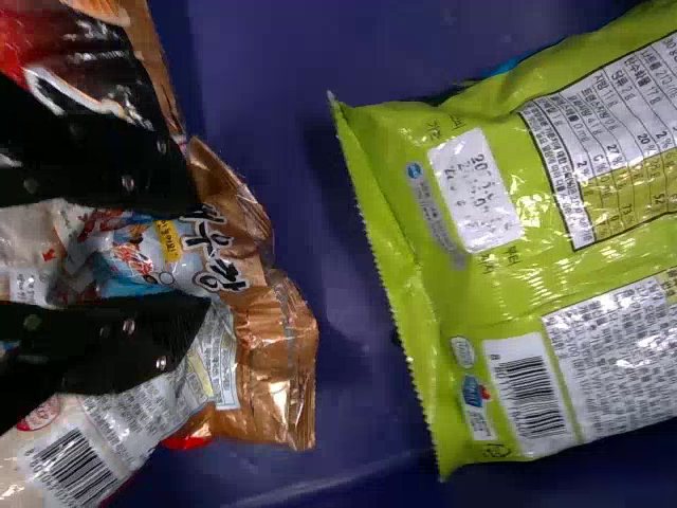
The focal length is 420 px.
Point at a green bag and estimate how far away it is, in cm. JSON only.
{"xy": [465, 307], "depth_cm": 15.6}
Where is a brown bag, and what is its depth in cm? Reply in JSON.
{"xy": [277, 365], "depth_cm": 15.4}
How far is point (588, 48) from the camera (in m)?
0.15
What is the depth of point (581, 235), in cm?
14.1
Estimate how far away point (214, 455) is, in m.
0.20
